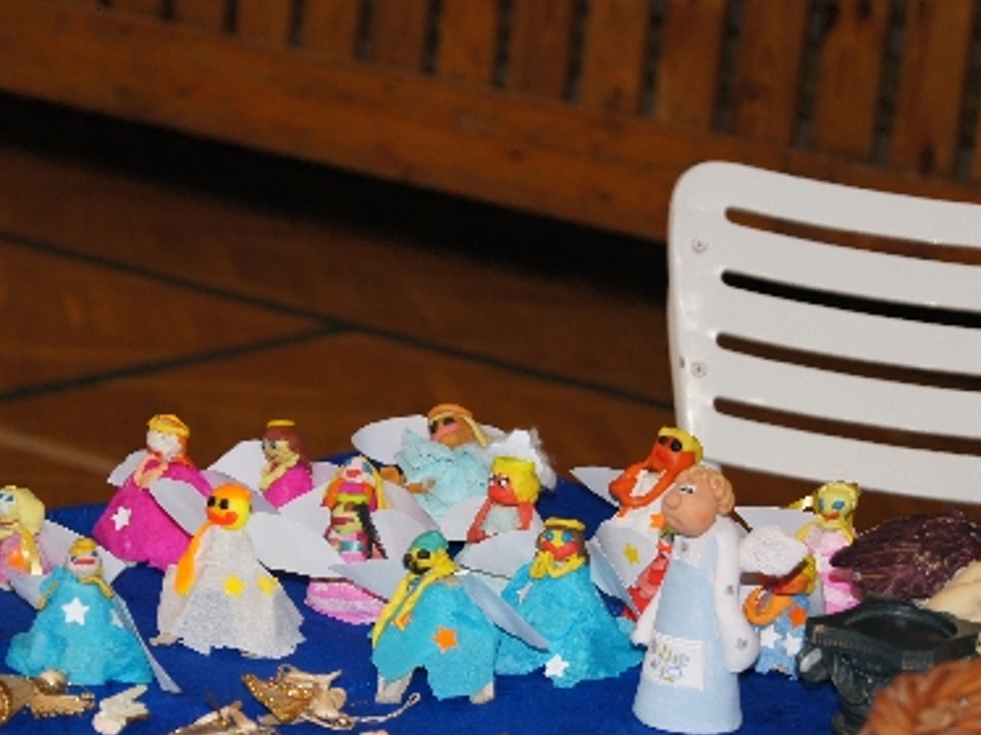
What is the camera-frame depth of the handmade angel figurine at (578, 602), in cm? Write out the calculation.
Edges: (568, 518), (568, 687)
True span across the view ≈ 9.2 cm
Span in the image = 687 - 518 = 169 px
Focal length ≈ 3580 px
Depth = focal length × true span / span in the image = 3580 × 9.2 / 169 = 194.9 cm
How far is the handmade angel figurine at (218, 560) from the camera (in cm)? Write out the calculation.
Edges: (227, 482), (227, 648)
True span across the view ≈ 8.3 cm
Span in the image = 648 - 482 = 166 px
Depth = focal length × true span / span in the image = 3580 × 8.3 / 166 = 179.0 cm
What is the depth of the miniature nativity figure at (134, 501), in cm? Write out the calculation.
Edges: (188, 427), (122, 560)
True span across the view ≈ 8.6 cm
Span in the image = √((188 - 122)² + (560 - 427)²) = 148 px
Depth = focal length × true span / span in the image = 3580 × 8.6 / 148 = 208.0 cm
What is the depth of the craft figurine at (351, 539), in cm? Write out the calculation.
Edges: (361, 457), (338, 620)
True span across the view ≈ 8.6 cm
Span in the image = √((361 - 338)² + (620 - 457)²) = 165 px
Depth = focal length × true span / span in the image = 3580 × 8.6 / 165 = 186.6 cm
